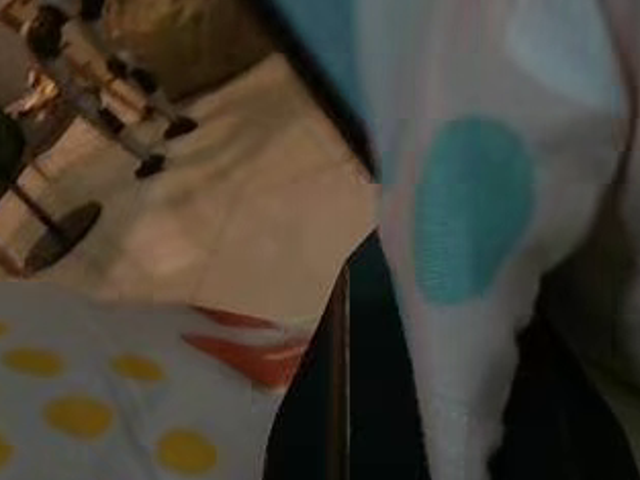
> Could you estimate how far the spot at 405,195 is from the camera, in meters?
about 0.068 m
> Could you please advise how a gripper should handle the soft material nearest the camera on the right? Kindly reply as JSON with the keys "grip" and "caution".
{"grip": "Pinch a loose fold gently and lift slowly", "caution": "Avoid pulling hard or letting it snag"}
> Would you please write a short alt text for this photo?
Patterned fabric hangs close to the camera, with a pale floor and the base of a stand in the background.
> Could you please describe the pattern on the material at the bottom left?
It has yellow spots on a pale greyish background.
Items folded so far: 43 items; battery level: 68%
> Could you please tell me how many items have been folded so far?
So far, 43 items have been folded.
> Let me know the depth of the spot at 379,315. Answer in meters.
about 0.072 m
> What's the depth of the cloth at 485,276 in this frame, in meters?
about 0.066 m
